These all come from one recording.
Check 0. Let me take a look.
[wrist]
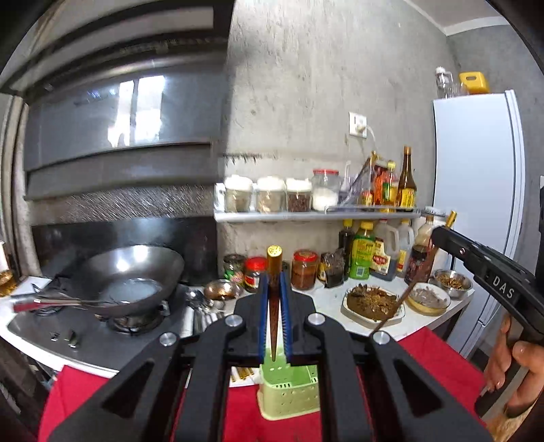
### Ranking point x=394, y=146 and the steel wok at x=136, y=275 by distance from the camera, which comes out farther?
point x=394, y=146

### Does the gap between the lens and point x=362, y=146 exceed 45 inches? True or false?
False.

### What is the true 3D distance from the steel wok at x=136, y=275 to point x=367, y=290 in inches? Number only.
31.0

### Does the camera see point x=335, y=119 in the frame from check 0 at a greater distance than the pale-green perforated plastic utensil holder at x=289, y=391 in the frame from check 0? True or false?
True.

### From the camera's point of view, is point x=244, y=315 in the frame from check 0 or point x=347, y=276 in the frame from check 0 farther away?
point x=347, y=276 in the frame from check 0

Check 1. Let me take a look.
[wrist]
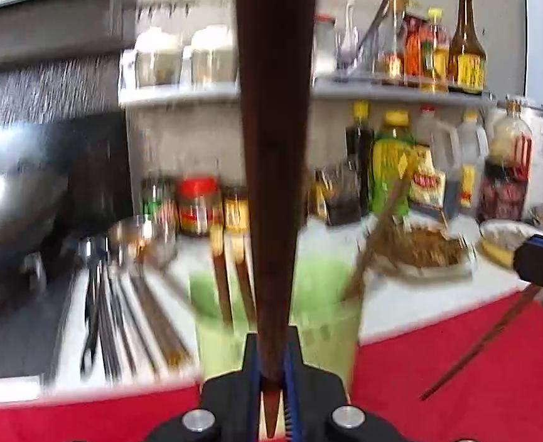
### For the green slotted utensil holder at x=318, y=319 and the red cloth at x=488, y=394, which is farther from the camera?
red cloth

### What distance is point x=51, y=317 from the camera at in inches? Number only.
18.4

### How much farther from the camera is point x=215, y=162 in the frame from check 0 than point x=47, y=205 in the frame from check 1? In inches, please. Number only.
5.4

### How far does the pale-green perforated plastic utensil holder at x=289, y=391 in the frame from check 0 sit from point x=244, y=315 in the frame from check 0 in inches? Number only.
9.7

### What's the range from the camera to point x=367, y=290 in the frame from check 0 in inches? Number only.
26.3

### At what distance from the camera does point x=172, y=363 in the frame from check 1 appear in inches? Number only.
16.1

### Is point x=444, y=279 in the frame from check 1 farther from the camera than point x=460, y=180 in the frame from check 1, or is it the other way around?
point x=460, y=180 in the frame from check 1

